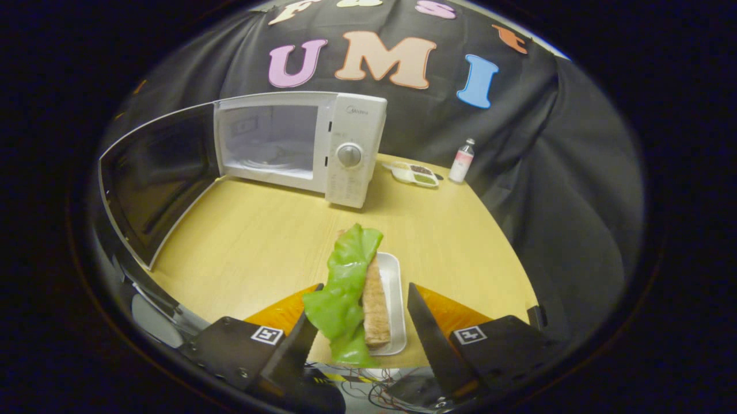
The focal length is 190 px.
**How far away from the viewer does the spot at pixel 409,146 sit in inches? Answer in JSON.**
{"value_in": 28.5}

**Tell me how far into the scene the spot at pixel 247,247 sits, measured from the camera. [inches] Answer in JSON.**
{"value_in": 10.4}

**Out of the spot at pixel 461,100 and the spot at pixel 394,272, which one is the farther away? Answer in JSON.**
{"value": "spot at pixel 461,100"}

